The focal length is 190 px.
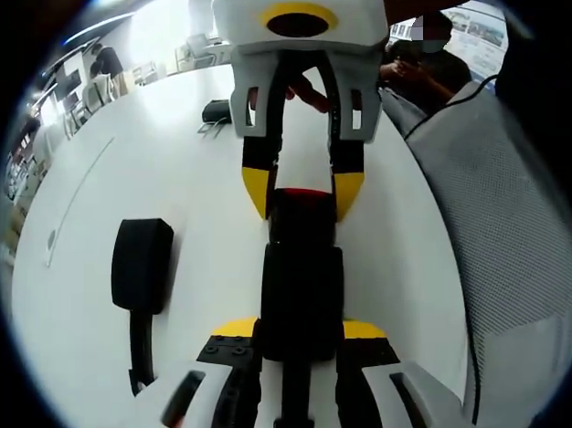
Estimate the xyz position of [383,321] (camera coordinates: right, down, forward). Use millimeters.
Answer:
(73, 81, 116)

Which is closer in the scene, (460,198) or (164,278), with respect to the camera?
(164,278)

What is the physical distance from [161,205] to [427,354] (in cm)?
28.3

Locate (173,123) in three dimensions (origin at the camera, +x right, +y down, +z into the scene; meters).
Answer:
(-0.189, -0.154, 0.259)

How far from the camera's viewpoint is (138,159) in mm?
211

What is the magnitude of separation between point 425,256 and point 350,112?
145 millimetres

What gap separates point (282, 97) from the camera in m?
0.11

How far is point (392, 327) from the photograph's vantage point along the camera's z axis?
11.3 centimetres

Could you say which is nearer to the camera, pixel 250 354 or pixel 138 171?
pixel 250 354

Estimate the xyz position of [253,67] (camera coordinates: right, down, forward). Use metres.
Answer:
(-0.022, -0.093, 0.095)

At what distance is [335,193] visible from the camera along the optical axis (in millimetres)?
135

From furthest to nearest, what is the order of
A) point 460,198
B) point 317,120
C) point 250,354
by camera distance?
point 317,120
point 460,198
point 250,354

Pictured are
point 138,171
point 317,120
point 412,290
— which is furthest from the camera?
point 317,120

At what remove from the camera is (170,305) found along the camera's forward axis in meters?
0.12

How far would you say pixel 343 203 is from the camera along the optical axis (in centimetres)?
13.8

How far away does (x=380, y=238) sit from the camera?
0.512 feet

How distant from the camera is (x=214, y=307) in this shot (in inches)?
4.76

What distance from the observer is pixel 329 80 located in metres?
0.10

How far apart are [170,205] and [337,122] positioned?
0.17 m

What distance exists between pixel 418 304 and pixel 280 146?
0.17 meters

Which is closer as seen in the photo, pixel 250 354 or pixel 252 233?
pixel 250 354

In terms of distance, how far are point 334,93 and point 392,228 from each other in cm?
12.8

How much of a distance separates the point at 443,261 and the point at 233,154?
25.4 centimetres
